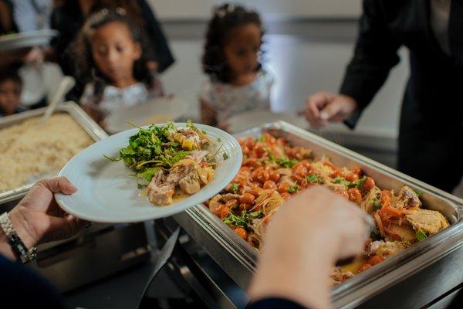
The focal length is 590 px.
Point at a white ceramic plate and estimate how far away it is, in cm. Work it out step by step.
Position in the image: (121, 187)
Edge pixels: (55, 195), (240, 165)
Size in pixels = √((240 − 55)² + (195 − 165)²) = 187 px
Physical size ≈ 26.5 cm
Distance = focal length × physical size ÷ size in pixels = 590 × 26.5 ÷ 187 = 83.6 cm
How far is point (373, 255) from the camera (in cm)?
85.0
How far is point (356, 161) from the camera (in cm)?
104.8
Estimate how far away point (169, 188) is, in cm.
81.4
